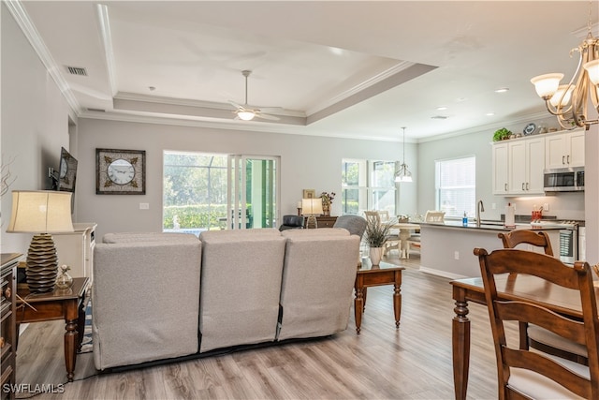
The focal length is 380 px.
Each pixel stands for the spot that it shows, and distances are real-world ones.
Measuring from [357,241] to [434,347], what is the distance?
1.08 m

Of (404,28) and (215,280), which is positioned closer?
(215,280)

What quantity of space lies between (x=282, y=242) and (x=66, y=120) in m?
4.54

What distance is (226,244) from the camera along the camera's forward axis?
8.86 ft

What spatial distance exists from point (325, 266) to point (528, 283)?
1.45 meters

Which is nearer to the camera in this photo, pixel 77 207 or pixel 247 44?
pixel 247 44

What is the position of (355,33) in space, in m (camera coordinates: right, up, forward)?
(0.51, 1.53, 3.48)

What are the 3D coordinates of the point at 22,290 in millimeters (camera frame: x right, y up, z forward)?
(-1800, -591, 2473)

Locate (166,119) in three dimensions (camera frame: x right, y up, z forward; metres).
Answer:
(-2.54, 1.53, 7.23)

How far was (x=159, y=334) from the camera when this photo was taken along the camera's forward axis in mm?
2625

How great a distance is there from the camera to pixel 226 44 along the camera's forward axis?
14.4 feet

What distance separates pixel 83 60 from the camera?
4148 mm

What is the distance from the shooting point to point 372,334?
11.2 ft

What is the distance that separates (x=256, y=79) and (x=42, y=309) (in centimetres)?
423

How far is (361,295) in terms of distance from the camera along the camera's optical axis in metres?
3.43

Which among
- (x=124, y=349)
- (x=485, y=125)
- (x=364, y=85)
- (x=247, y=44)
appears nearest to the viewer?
(x=124, y=349)

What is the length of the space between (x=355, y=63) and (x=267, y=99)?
225 cm

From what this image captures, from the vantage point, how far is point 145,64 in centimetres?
502

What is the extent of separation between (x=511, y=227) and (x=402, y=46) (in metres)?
2.98

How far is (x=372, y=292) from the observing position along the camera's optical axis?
16.7 feet

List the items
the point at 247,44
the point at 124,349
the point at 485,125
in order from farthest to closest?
the point at 485,125 > the point at 247,44 > the point at 124,349

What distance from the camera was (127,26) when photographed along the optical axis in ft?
12.9

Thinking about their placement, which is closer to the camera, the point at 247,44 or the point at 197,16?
the point at 197,16
